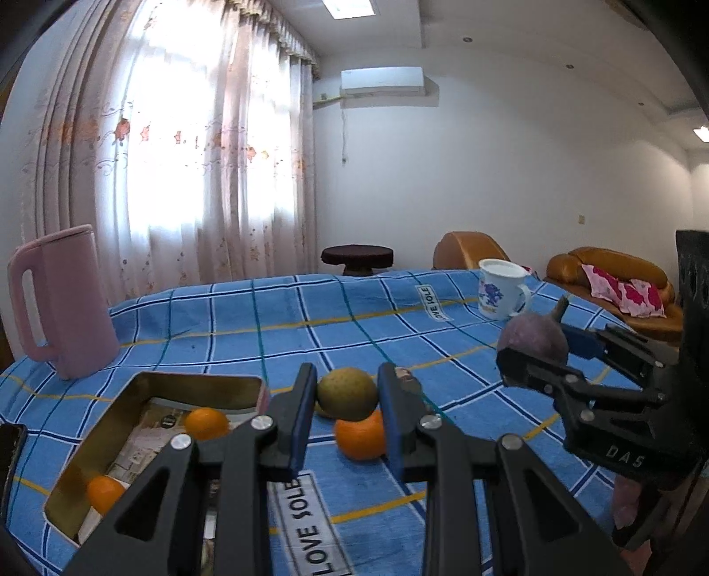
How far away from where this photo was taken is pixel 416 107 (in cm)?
205.7

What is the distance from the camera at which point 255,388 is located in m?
0.23

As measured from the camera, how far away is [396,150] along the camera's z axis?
225.8cm

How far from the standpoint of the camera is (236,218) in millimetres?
1460

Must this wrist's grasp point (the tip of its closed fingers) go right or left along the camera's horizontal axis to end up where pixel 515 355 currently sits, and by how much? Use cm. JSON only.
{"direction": "right", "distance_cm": 9.2}

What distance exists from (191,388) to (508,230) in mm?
2769

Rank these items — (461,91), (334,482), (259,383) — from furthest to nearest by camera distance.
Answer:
(461,91) > (259,383) > (334,482)

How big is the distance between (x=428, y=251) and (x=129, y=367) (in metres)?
2.54

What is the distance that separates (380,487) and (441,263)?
1909mm

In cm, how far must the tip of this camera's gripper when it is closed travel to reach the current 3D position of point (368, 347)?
24.6

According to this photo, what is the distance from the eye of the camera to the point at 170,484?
1.82 inches

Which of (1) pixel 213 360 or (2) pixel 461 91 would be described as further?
(2) pixel 461 91

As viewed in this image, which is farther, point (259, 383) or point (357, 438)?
point (259, 383)

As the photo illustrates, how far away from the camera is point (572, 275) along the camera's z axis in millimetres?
1811

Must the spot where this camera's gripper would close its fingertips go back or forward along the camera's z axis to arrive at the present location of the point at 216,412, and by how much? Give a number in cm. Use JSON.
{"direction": "forward", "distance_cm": 7.3}

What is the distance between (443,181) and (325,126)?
1.29m

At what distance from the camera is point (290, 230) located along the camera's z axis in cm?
213.6

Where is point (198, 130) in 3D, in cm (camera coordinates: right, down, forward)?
(-76.8, -89.6, 103.6)

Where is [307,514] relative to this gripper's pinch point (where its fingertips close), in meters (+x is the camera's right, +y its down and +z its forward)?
(-0.026, 0.110, 0.012)

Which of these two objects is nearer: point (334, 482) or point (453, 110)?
point (334, 482)

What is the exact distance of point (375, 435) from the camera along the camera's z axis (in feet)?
0.62

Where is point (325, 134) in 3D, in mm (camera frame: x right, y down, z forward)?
(-208, -1683, 2336)

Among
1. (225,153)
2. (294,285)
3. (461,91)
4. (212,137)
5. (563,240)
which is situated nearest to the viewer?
(294,285)

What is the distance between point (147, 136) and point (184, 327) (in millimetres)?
1024

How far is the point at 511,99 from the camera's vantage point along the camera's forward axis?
5.782ft

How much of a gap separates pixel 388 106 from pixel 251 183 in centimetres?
161.4

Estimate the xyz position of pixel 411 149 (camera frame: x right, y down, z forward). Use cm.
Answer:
(61.3, -145.9, 222.2)
